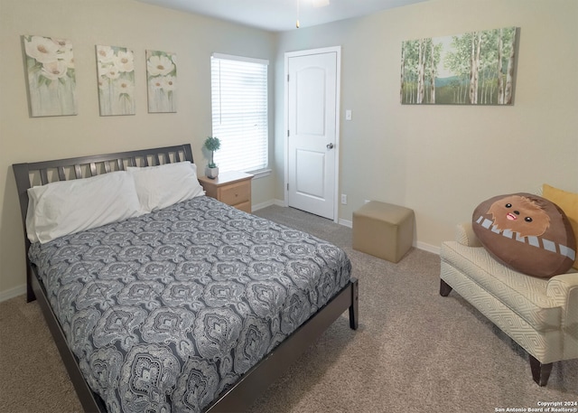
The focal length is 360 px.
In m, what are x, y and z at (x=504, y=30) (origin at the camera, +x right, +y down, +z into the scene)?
(1.72, -1.41, 2.91)

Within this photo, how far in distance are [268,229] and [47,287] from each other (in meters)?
1.42

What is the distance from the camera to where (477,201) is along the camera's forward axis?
3.34m

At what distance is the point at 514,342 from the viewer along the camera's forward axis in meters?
2.34

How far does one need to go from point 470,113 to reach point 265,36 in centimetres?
268

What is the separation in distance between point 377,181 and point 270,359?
2718 mm

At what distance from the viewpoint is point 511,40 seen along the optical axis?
2885 millimetres

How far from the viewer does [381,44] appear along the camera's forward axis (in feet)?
12.2

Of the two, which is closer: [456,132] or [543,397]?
[543,397]

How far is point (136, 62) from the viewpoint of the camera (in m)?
3.35

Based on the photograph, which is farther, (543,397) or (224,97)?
(224,97)

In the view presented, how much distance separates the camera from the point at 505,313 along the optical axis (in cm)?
217

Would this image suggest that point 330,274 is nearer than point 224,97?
Yes

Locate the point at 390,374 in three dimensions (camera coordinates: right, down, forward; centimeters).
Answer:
(58, 96, 209)

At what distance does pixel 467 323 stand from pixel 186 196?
252cm

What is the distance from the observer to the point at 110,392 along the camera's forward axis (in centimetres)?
138

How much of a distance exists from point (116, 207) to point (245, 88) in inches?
93.2

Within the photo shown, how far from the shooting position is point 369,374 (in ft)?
6.86

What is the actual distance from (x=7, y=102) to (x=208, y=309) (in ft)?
7.53

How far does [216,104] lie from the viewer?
4.22 meters

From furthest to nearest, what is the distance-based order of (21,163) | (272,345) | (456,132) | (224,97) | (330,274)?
(224,97)
(456,132)
(21,163)
(330,274)
(272,345)

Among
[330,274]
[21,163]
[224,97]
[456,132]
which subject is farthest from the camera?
[224,97]

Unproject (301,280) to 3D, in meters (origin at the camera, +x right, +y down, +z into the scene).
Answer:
(0.07, 0.41, 2.01)
